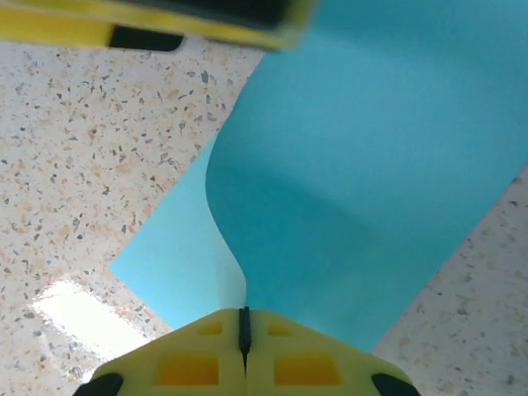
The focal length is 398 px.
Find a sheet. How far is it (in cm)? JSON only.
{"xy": [390, 162], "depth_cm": 14.7}
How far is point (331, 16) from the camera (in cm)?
15.5
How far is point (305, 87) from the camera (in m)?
0.154
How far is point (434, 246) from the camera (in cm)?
14.1
